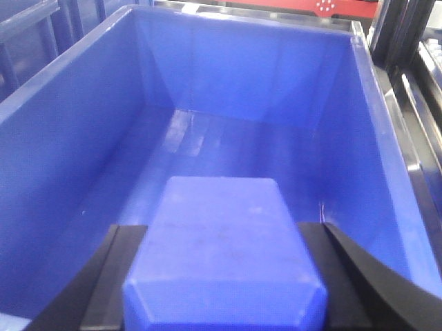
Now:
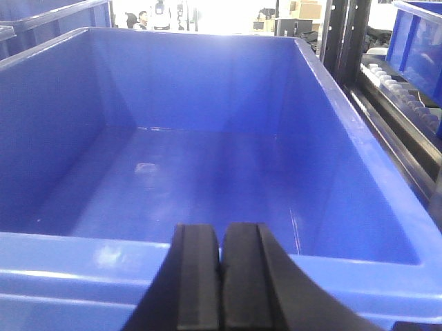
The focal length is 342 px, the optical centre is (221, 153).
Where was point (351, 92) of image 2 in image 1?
[403, 76]
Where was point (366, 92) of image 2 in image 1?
[418, 76]
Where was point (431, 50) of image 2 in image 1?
out of view
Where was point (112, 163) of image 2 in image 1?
[150, 151]
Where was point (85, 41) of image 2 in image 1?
[130, 21]
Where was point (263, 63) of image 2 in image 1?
[313, 58]
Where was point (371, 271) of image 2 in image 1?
out of view
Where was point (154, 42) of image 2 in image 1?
[199, 26]
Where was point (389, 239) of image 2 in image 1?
out of view
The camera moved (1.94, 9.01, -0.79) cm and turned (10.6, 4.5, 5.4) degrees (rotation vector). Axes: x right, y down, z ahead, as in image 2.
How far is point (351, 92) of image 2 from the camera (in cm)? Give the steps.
In image 1: (403, 76)
Lens distortion: small
Without the rotation = (403, 76) rotated by (-10.6, -4.5, -5.4) degrees = (361, 128)
Parallax in y = 128 - 92 = 36 px
Pixels from centre = 128 - 153 = -25 px
Depth = (focal length · move down - pixels from centre · move ahead) / parallax = (342 · 9.01 - (-25) · (-0.79)) / 36 = (3081.42 - 19.75) / 36 = 3061.67 / 36 = 85.0 cm
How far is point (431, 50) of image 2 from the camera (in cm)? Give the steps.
In image 1: out of view, so can't triangulate
Depth ≈ 77.9 cm
